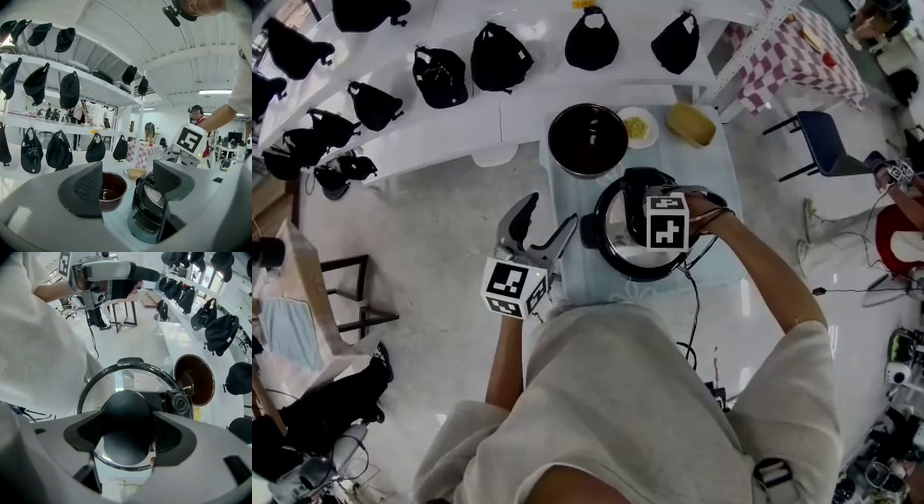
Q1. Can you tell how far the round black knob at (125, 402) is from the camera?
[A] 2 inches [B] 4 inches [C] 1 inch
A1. [B] 4 inches

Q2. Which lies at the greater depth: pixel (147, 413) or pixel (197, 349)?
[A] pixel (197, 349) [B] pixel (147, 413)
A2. [A] pixel (197, 349)

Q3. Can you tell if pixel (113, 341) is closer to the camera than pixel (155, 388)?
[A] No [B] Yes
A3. [A] No

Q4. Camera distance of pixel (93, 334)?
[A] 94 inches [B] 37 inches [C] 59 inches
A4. [C] 59 inches

